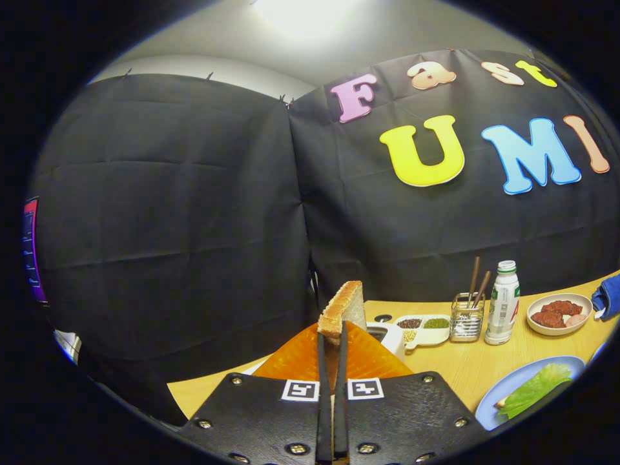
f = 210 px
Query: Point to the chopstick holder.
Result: (467, 316)
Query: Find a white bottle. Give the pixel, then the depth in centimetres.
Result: (503, 303), 24.1 cm
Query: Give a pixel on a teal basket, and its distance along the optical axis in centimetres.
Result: I can't tell, because I don't see any teal basket.
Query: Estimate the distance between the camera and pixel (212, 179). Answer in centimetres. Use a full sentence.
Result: The depth at pixel (212, 179) is 75.6 cm.
